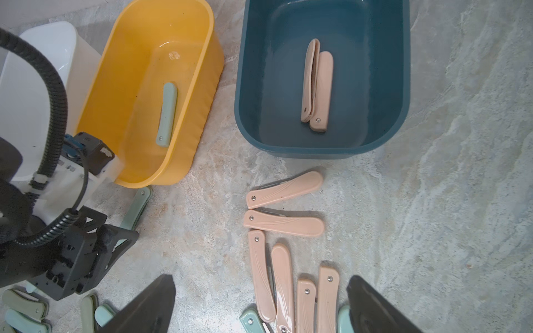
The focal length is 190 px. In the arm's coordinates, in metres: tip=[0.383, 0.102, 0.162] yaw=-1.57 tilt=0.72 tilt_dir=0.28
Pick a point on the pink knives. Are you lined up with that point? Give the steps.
Pink knives: at (284, 224)
Spot straight below the gripper: (287, 246)
Error right in the picture ≈ -0.003 m
Error up in the picture ≈ 0.024 m
Picture right, in the arm's axes = (cos(yaw), sin(yaw)) = (cos(-1.57), sin(-1.57)) = (0.001, -1.000)
Picture up, in the arm's axes = (-sin(yaw), cos(yaw)) = (1.000, 0.001)
Move = error right × picture right + error up × picture up = -0.003 × (0.001, -1.000) + 0.024 × (1.000, 0.001) = (0.024, 0.003) m
Target = tip + move = (0.383, 0.102) + (0.024, 0.003) = (0.407, 0.105) m
Length of the move = √(0.024² + 0.003²) = 0.024 m
Lined up (within 0.02 m)? 0.024 ≥ 0.02, so no
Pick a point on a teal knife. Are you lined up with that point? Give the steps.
Teal knife: at (137, 205)
Spot straight below the gripper: (287, 246)
Error right in the picture ≈ -0.232 m
Error up in the picture ≈ 0.049 m
Picture right, in the arm's axes = (cos(yaw), sin(yaw)) = (cos(-1.57), sin(-1.57)) = (0.001, -1.000)
Picture up, in the arm's axes = (-sin(yaw), cos(yaw)) = (1.000, 0.001)
Move = error right × picture right + error up × picture up = -0.232 × (0.001, -1.000) + 0.049 × (1.000, 0.001) = (0.049, 0.232) m
Target = tip + move = (0.383, 0.102) + (0.049, 0.232) = (0.432, 0.334) m
Length of the move = √(0.049² + 0.232²) = 0.237 m
Lined up (within 0.02 m)? 0.237 ≥ 0.02, so no
